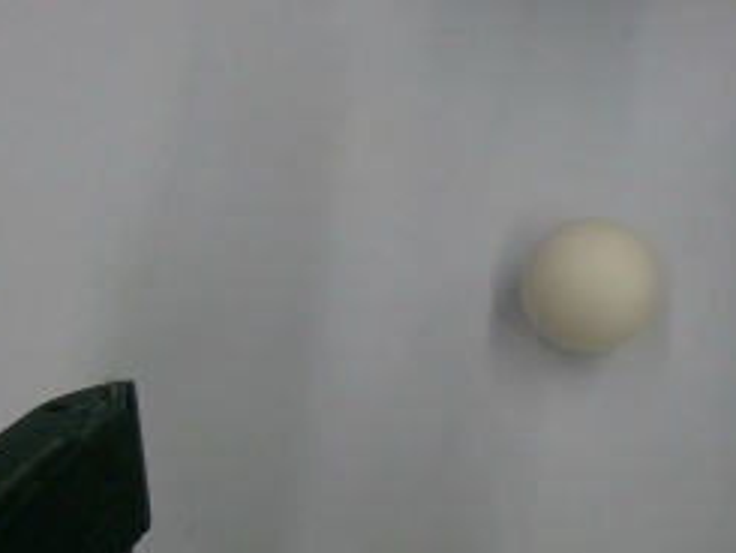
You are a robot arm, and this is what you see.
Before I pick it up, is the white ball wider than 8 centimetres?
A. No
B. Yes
A
